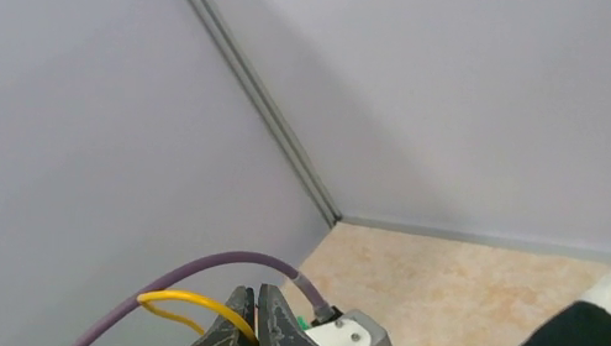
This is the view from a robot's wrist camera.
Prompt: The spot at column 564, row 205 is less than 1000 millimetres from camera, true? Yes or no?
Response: Yes

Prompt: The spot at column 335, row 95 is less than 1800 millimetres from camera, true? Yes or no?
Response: Yes

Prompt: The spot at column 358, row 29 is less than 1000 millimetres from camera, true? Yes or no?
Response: Yes

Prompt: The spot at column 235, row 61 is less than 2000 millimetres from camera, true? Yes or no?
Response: Yes

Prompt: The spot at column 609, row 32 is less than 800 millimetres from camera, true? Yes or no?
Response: Yes

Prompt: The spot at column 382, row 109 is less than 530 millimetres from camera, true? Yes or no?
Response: No

